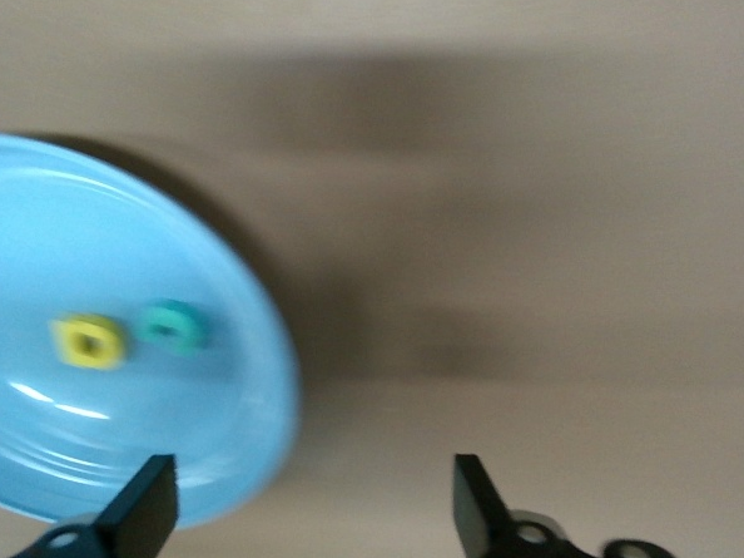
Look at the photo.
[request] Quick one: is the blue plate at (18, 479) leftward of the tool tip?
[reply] yes
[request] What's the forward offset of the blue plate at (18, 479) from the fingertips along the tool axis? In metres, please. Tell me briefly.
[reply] 0.075m.
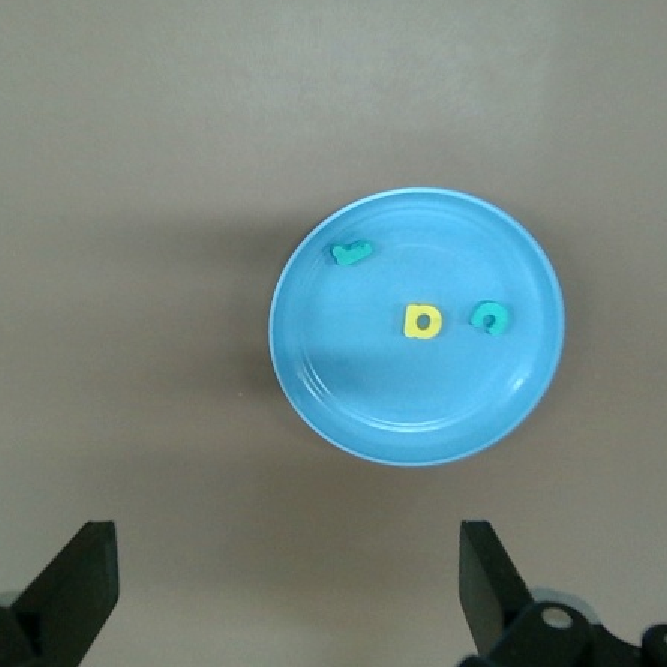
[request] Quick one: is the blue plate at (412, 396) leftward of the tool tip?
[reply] no
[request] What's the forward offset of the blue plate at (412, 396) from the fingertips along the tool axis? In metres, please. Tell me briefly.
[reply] 0.254m.
